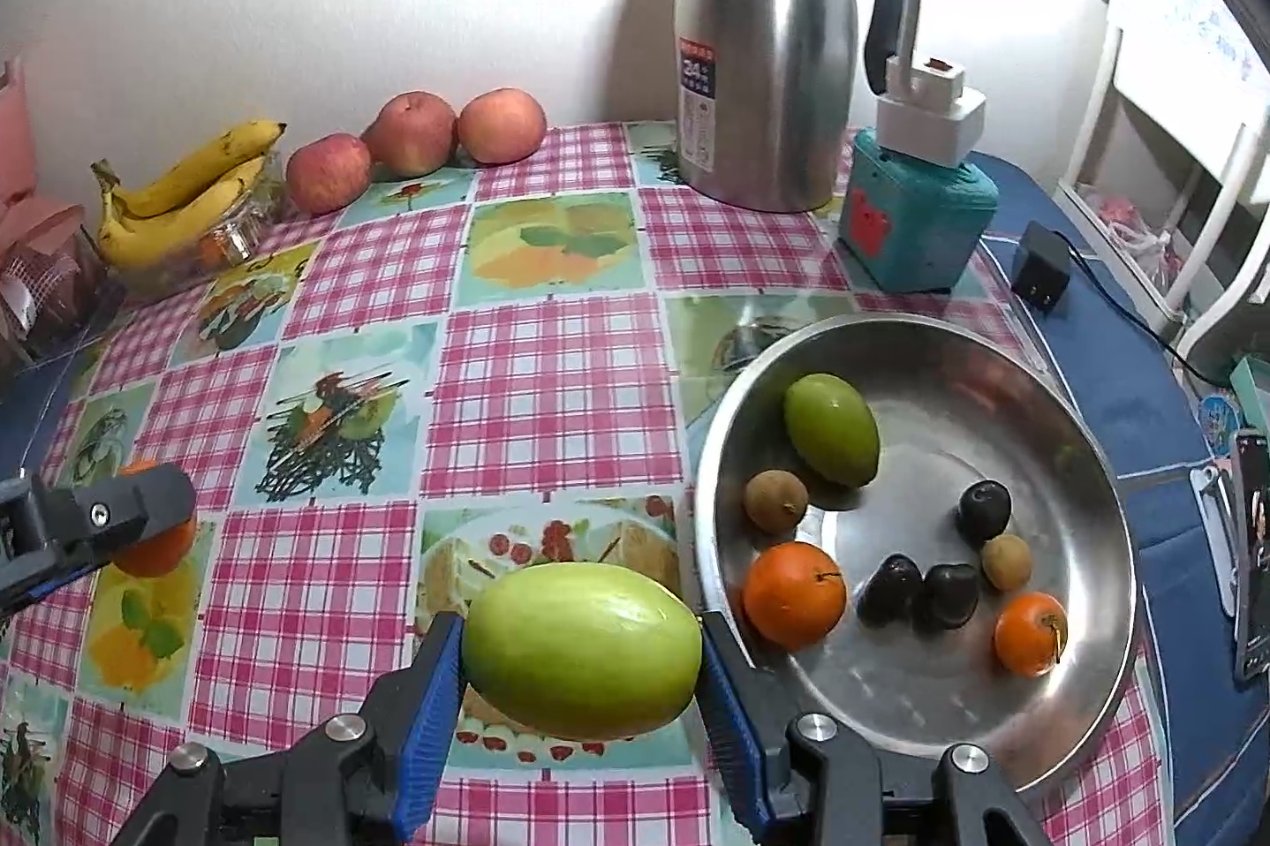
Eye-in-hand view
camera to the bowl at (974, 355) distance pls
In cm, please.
It's roughly 22.3 cm from the lens.
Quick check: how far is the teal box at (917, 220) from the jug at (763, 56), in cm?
About 13.7 cm apart.
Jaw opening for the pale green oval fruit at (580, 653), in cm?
The pale green oval fruit at (580, 653): about 4.9 cm.
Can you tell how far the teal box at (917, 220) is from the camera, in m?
That's 0.231 m.
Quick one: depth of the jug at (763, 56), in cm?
It's roughly 23.7 cm from the lens.
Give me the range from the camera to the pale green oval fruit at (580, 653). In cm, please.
The camera is 9.8 cm from the pale green oval fruit at (580, 653).
